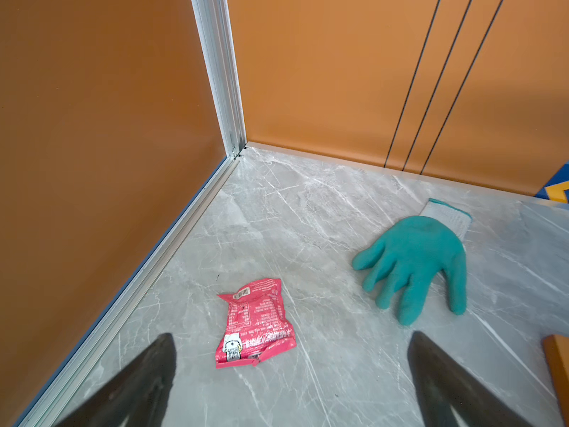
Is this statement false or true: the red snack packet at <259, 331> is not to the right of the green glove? true
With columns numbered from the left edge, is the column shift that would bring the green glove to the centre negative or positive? negative
